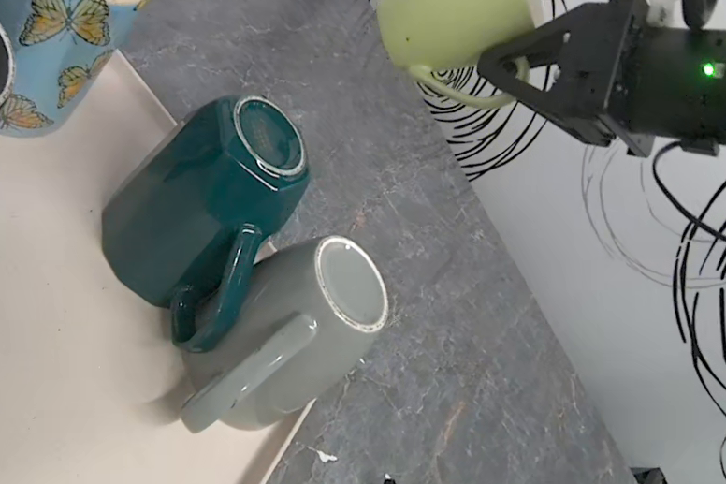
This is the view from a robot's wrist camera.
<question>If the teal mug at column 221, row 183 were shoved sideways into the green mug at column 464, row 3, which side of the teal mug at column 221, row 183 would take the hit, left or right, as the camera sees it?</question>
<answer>Right.</answer>
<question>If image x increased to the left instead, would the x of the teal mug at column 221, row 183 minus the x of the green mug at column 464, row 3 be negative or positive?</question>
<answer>Positive.</answer>
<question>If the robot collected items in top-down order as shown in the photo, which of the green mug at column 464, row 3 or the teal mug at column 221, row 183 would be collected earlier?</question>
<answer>The green mug.</answer>
